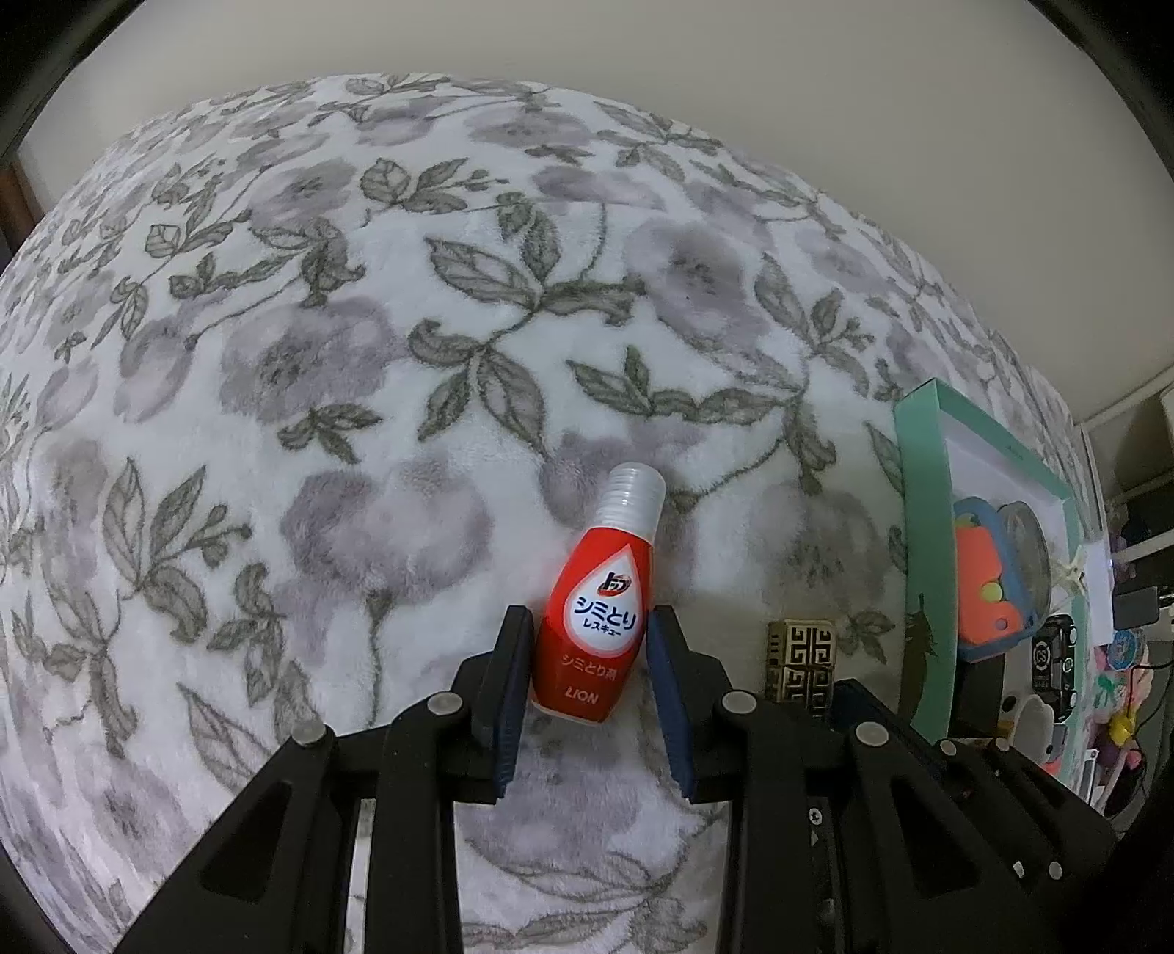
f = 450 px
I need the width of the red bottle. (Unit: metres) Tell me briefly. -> About 0.026 m across.
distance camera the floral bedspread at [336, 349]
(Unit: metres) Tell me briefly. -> That's 0.139 m.
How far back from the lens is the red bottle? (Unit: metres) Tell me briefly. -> 0.116 m or so.
